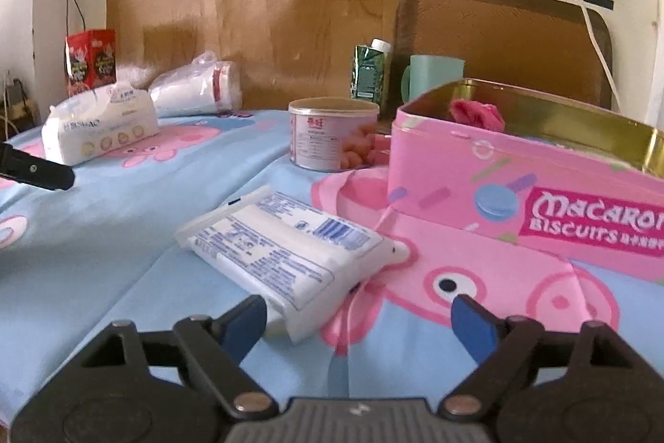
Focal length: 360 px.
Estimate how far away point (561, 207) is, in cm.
19.2
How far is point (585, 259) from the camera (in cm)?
19.7
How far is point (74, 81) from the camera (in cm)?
49.3
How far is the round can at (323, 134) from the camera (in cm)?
32.0
